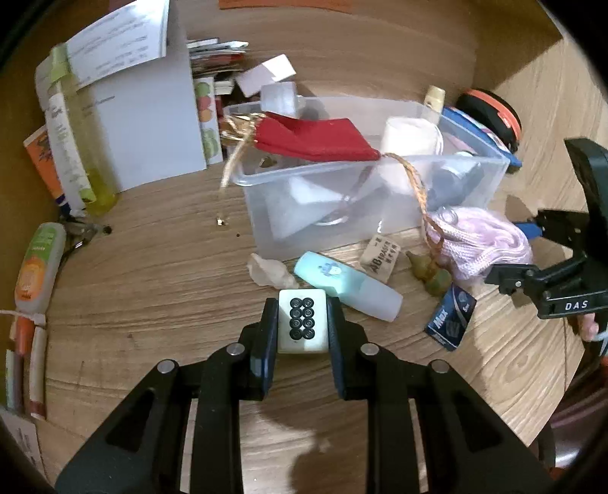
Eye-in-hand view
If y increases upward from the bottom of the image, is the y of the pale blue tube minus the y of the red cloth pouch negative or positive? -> negative
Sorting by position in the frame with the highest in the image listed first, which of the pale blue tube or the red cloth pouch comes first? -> the red cloth pouch
